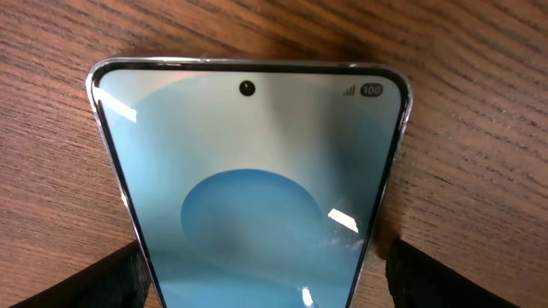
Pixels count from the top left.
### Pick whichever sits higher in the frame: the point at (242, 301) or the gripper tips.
The gripper tips.

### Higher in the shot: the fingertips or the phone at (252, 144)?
The phone at (252, 144).

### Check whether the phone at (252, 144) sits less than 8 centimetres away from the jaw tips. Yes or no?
Yes.

